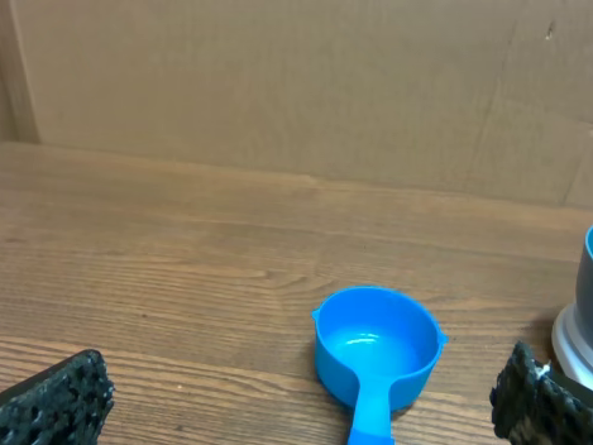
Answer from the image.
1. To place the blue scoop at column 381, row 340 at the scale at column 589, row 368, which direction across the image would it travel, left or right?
right
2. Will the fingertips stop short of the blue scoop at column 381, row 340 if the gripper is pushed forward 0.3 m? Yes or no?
no
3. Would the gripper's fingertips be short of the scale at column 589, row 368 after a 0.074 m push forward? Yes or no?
yes
